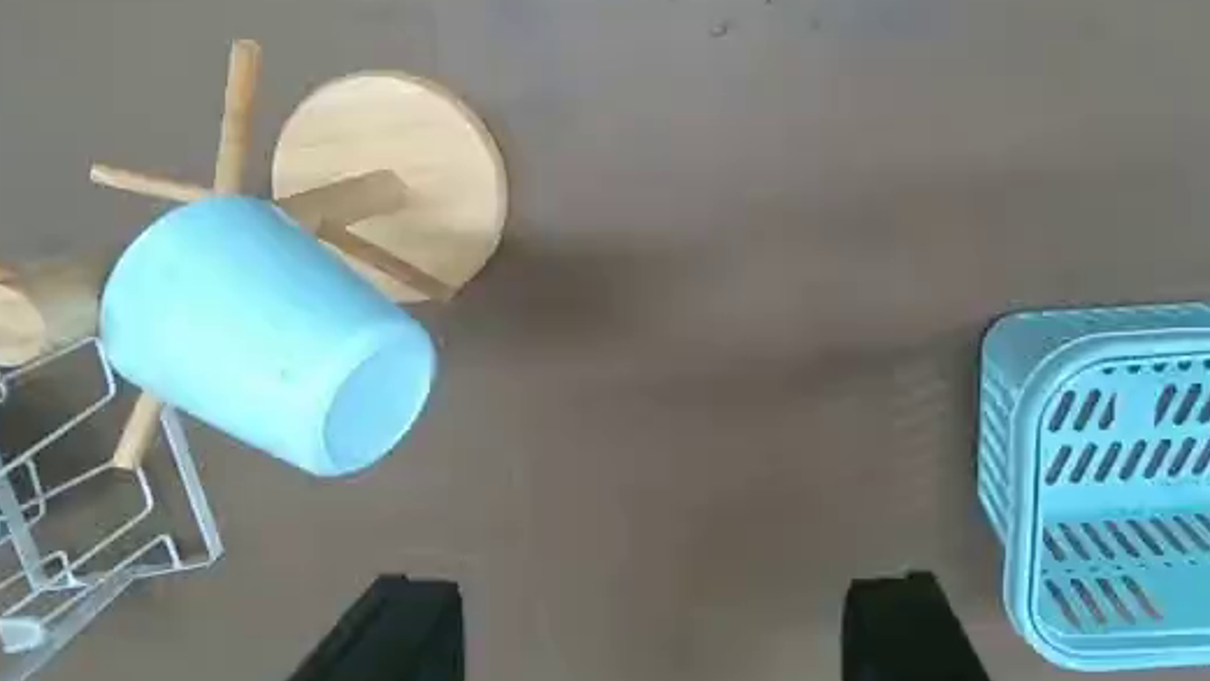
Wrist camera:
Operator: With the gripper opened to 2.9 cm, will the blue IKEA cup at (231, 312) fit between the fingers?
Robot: No
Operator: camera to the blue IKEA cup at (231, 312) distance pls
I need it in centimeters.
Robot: The depth is 27.2 cm.
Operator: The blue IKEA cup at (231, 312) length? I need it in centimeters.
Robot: Best guess, 10.1 cm.
